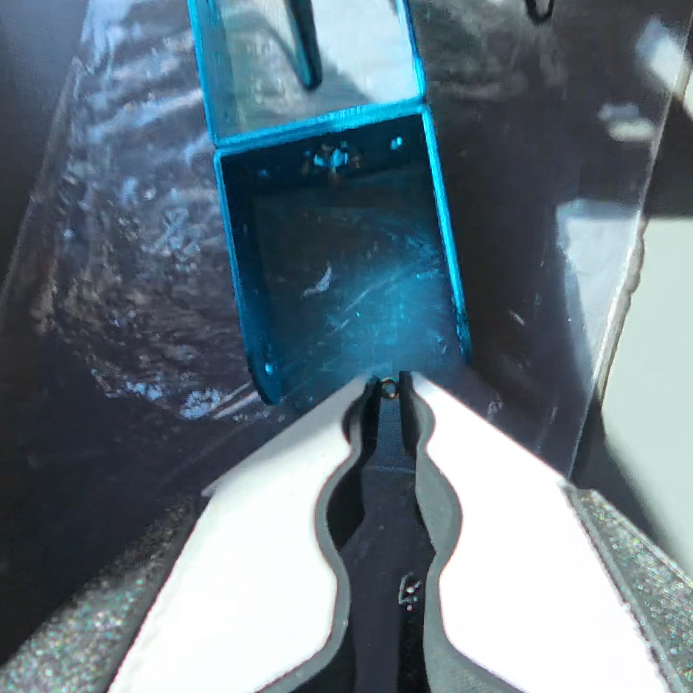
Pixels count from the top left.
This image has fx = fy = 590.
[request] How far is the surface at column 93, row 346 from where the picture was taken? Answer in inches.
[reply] It's 7.3 in away.
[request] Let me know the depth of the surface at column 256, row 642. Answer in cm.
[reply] I'd say 6.7 cm.
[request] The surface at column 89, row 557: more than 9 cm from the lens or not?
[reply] yes
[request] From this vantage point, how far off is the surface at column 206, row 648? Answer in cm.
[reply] The surface at column 206, row 648 sits about 6.7 cm away.
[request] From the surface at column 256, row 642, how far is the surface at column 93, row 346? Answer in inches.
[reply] 5.5 in or so.
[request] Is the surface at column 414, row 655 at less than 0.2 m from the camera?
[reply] yes
